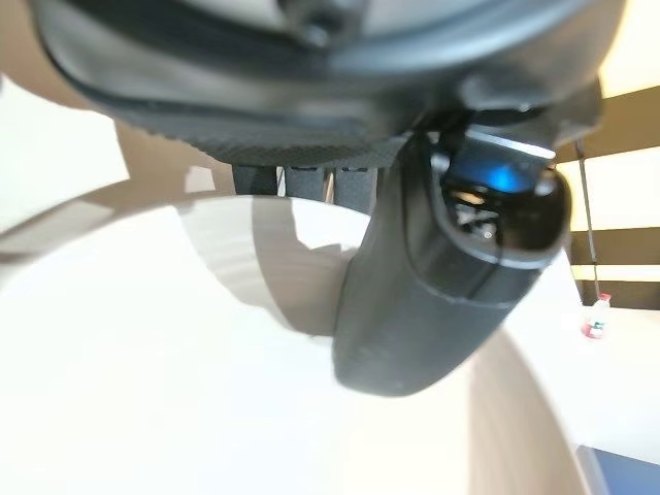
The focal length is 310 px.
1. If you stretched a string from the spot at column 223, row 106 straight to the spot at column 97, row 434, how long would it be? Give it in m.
0.102
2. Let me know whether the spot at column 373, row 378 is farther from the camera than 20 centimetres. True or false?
False.
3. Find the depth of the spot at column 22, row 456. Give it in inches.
3.2
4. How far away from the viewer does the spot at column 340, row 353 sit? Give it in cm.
9.7
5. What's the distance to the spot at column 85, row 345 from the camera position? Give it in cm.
9.9
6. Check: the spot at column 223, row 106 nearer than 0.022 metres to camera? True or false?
False.
